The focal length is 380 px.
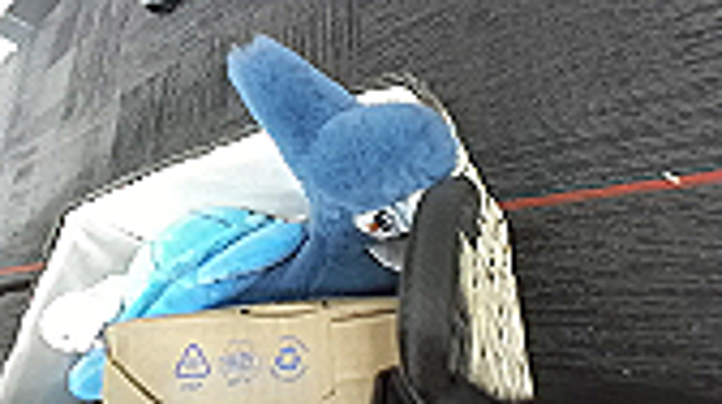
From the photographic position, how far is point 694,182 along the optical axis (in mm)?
260

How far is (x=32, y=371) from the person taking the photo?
0.356m

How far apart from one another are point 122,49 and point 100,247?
0.696m

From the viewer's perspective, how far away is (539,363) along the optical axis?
0.287 meters

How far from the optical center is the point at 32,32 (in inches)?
56.85

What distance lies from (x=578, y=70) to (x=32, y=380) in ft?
1.876

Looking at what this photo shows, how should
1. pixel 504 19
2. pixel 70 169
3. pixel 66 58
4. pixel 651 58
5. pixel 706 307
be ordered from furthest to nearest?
1. pixel 66 58
2. pixel 70 169
3. pixel 504 19
4. pixel 651 58
5. pixel 706 307

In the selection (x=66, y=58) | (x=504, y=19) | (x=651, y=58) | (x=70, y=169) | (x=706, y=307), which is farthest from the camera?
(x=66, y=58)

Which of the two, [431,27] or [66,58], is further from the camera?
[66,58]

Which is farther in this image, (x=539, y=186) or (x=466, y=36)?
(x=466, y=36)

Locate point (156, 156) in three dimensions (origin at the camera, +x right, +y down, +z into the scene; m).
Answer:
(-0.355, -0.089, 0.688)

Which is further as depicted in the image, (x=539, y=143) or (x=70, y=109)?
(x=70, y=109)

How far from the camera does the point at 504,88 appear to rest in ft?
1.154

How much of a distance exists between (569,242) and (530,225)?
31mm

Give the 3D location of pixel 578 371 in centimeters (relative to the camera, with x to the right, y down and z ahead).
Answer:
(16.7, 12.2, 27.3)

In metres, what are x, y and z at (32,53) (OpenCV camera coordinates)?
(-1.169, -0.558, 1.369)

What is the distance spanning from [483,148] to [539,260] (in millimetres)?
112

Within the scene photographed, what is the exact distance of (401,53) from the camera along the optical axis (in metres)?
0.429

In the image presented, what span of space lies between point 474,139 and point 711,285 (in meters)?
0.200

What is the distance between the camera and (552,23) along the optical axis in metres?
0.340

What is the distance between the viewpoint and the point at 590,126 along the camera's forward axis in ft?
0.998

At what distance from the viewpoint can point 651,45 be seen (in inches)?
11.54

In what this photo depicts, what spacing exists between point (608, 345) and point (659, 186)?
121 mm
